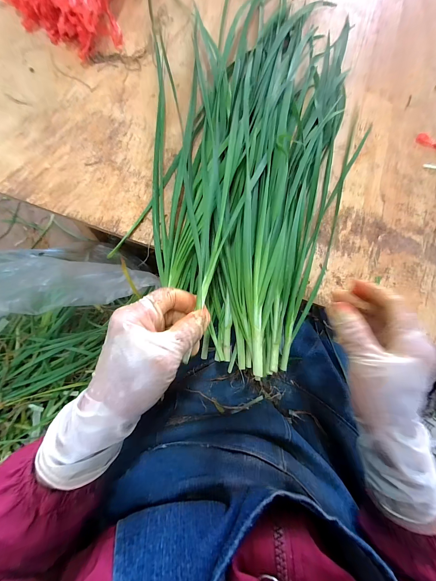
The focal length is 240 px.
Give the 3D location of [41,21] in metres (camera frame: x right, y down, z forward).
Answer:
(-0.195, -0.298, 0.268)

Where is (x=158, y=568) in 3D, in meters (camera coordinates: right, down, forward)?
(-0.038, 0.177, 0.152)

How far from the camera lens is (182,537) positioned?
0.17 m

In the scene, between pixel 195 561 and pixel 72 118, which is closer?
pixel 195 561

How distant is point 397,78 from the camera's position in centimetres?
34.1

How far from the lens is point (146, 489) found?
239 mm

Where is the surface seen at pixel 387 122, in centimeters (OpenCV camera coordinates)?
(23.1, -22.8, 33.1)

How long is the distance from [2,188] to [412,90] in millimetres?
535

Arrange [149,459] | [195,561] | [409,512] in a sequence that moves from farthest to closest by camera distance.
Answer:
[149,459] > [409,512] > [195,561]

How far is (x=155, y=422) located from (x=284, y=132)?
0.37 m

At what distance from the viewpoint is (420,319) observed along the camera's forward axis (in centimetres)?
30.5

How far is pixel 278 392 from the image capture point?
35.8cm

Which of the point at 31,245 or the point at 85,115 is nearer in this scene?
the point at 85,115

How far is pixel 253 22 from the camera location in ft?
1.01

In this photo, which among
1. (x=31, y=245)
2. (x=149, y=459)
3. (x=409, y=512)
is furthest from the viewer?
(x=31, y=245)

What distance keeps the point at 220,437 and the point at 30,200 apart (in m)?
0.34

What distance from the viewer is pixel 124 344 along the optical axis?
0.16 meters

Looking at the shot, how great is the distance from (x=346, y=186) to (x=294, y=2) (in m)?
0.26

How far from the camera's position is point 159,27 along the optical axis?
29.9 centimetres

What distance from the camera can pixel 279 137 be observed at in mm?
273

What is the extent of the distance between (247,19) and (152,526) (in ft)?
1.77

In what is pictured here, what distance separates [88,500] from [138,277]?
0.825 ft

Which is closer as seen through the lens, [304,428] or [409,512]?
[409,512]
